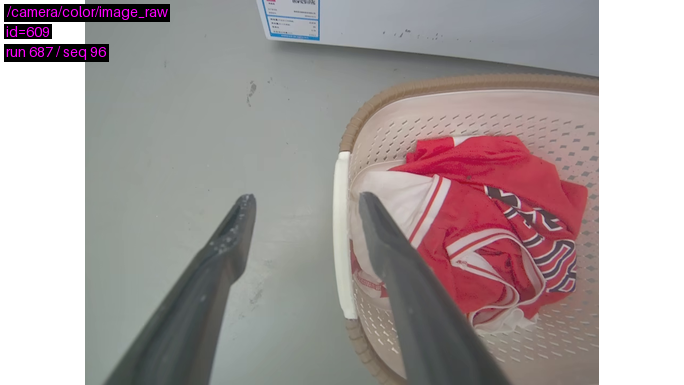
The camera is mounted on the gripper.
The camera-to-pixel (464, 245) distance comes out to 28.5 centimeters.
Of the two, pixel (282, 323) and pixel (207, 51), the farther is pixel (207, 51).
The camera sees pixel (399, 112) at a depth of 24.4 centimeters.
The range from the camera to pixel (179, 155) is 36.6 centimeters.
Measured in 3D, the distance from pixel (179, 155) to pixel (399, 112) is 31.9 centimeters.
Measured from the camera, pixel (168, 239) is 33.8 centimeters away.
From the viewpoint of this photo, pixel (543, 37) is 32.2 centimeters away.
